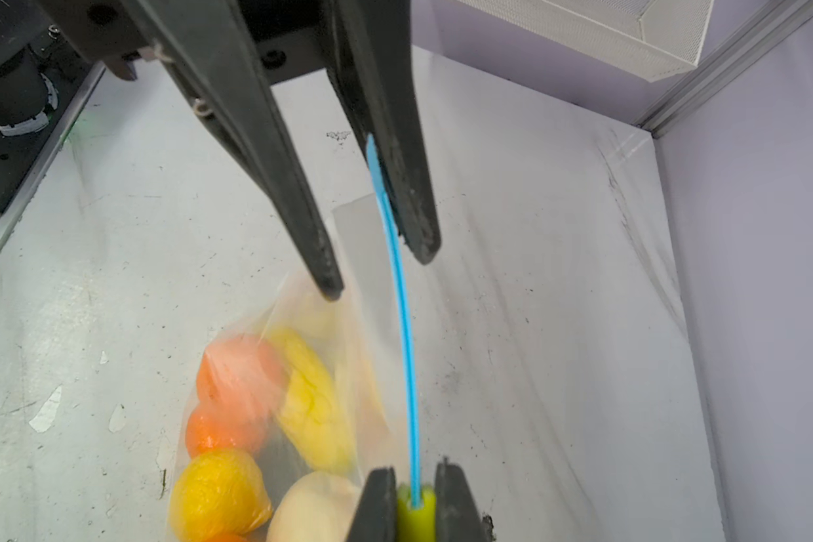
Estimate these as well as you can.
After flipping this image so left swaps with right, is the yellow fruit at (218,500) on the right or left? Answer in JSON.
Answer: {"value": "right"}
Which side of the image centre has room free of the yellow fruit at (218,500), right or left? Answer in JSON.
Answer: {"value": "right"}
